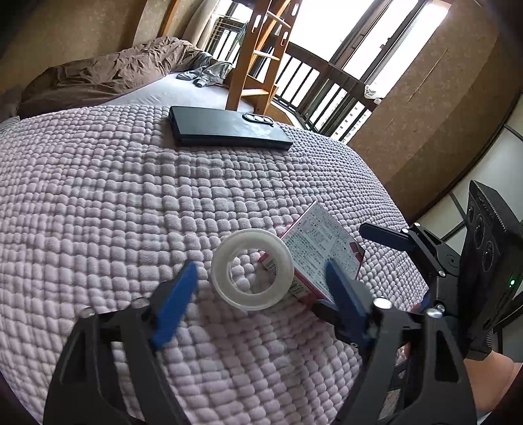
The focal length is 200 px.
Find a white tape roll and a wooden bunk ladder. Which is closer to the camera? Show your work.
White tape roll: at (247, 238), depth ≈ 11.6 cm
Wooden bunk ladder: at (260, 89), depth ≈ 121.5 cm
Depths: 11.6 < 121.5
Closer to the camera: white tape roll
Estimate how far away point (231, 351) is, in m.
0.100
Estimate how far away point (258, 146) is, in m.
0.238
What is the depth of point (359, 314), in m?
0.073
